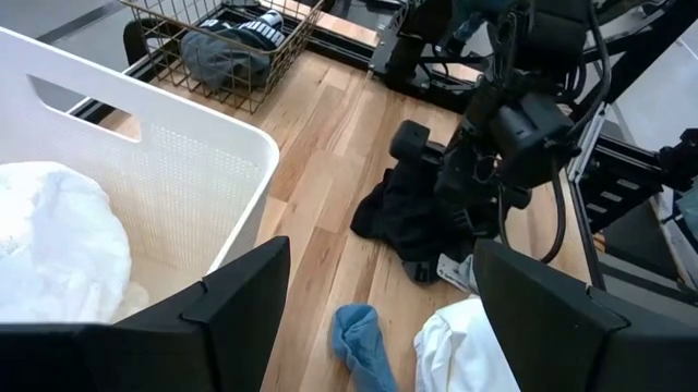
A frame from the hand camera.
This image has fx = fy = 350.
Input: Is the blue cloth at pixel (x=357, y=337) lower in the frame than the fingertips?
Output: yes
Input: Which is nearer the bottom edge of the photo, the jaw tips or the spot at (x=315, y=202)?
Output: the jaw tips
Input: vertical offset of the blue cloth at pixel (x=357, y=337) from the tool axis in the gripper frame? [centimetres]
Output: down by 20.2
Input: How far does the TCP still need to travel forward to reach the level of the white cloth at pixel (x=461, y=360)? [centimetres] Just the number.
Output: 17.9
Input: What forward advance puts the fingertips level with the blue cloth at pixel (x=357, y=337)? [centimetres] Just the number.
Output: 19.6
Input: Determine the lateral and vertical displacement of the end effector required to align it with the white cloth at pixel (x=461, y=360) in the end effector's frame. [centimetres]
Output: right by 10.0, down by 21.7
